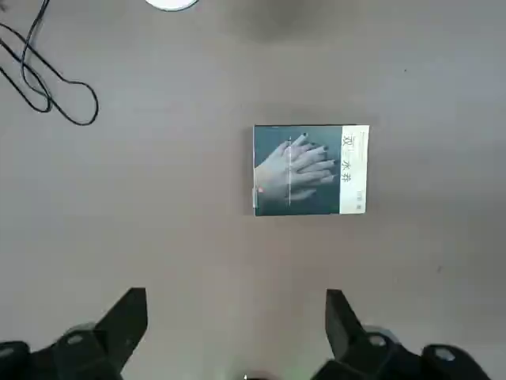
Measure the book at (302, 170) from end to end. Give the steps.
True size ≈ 21.1 cm
Edge pixels: (254, 170), (367, 170)
Size in the image = 367 − 254 = 113 px
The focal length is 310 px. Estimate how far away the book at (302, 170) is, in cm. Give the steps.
Distance = focal length × true size / size in the image = 310 × 21.1 / 113 = 57.9 cm
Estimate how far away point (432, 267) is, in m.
0.622
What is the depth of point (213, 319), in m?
0.653
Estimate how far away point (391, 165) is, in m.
0.582
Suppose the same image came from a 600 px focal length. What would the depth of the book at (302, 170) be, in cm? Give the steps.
Distance = focal length × true size / size in the image = 600 × 21.1 / 113 = 112.0 cm
